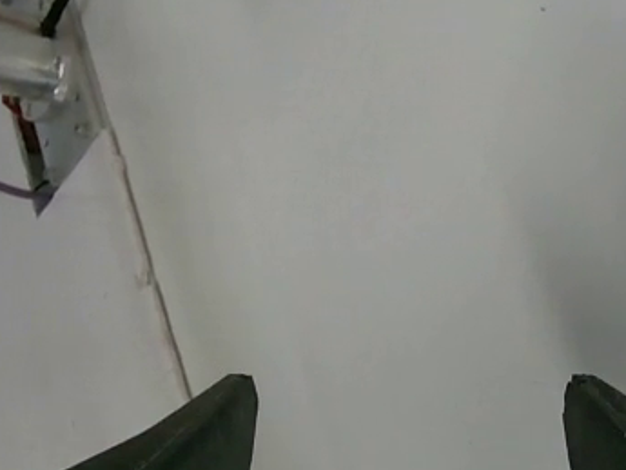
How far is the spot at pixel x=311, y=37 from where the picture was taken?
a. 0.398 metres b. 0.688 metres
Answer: a. 0.398 metres
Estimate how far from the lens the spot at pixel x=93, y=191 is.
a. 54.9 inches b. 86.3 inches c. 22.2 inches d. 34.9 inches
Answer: c. 22.2 inches
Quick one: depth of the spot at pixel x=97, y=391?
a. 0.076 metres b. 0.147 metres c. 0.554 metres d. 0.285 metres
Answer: c. 0.554 metres
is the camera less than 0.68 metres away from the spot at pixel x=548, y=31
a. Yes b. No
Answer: a. Yes
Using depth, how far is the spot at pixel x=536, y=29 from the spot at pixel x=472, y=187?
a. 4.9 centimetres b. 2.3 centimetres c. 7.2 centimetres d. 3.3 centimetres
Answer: c. 7.2 centimetres
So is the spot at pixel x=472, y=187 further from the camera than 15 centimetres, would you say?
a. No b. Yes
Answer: b. Yes
